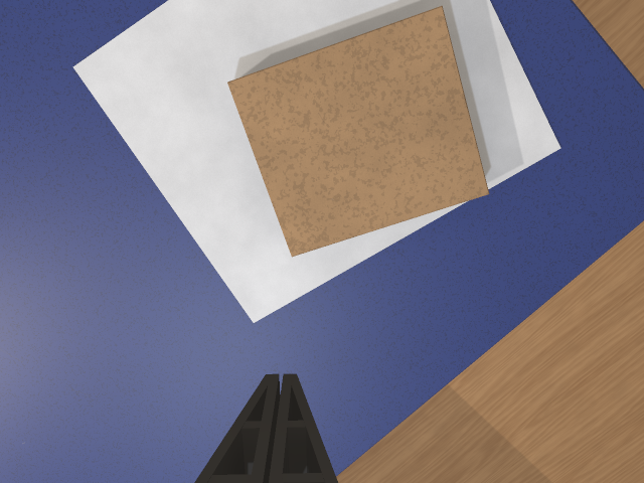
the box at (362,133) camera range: 0.37m
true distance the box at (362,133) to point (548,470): 1.35m
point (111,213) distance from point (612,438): 1.42m
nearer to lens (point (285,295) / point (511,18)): point (511,18)
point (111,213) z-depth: 0.42m
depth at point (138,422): 0.47m
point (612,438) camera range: 1.37m
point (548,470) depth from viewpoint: 1.40m
